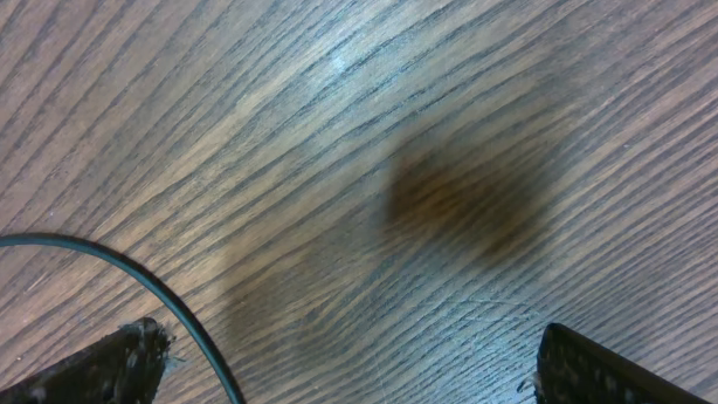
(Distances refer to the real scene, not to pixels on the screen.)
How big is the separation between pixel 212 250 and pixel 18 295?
88 mm

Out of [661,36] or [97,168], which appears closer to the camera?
[661,36]

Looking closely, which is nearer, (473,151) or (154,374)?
(154,374)

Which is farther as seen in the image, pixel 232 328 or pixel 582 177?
pixel 232 328

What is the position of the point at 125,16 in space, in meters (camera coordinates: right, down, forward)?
(-0.080, -0.063, 0.128)

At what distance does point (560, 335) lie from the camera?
0.09 metres

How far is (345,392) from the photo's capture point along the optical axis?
14.2 centimetres

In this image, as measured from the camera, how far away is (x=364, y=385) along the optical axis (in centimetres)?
14.1

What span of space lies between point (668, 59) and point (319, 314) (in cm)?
13.7

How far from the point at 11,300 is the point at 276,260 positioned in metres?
0.12

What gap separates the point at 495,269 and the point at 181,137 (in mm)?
117

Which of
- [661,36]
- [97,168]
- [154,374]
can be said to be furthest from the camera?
[97,168]

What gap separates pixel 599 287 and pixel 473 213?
1.90 inches

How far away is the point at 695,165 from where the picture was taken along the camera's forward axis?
0.12m

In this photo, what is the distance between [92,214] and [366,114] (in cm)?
11.0

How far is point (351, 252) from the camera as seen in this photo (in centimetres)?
13.2

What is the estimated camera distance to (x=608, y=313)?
0.413ft

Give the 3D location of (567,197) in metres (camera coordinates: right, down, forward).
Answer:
(0.067, -0.002, 0.121)

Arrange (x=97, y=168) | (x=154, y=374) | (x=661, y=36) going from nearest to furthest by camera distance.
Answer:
1. (x=154, y=374)
2. (x=661, y=36)
3. (x=97, y=168)

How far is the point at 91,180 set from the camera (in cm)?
13.9

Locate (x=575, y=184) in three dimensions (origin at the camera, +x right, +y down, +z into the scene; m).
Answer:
(0.069, -0.006, 0.120)

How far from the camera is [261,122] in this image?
12.8 centimetres

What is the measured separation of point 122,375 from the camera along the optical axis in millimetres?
76
